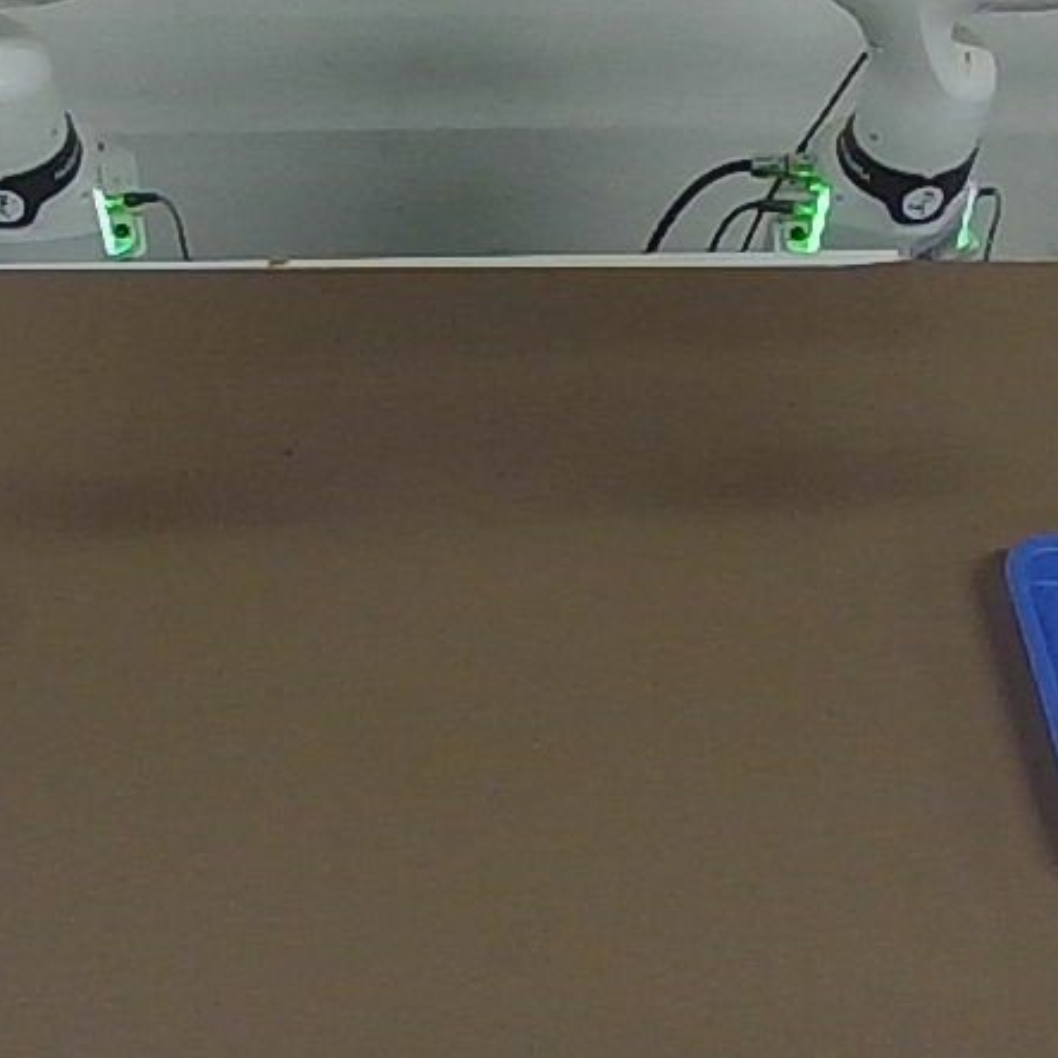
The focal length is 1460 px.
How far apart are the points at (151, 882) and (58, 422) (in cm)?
39.5
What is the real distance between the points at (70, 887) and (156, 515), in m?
0.291
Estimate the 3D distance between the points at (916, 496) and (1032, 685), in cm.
17.9
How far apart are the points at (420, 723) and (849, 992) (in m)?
0.322
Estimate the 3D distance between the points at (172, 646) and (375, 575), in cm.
15.3
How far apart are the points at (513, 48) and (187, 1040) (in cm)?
133.7
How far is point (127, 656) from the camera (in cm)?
101.9
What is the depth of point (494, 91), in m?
1.861
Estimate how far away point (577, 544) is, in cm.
107.8
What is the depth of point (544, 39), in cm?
180.9
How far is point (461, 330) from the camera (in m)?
1.205
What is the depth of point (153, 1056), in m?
0.861
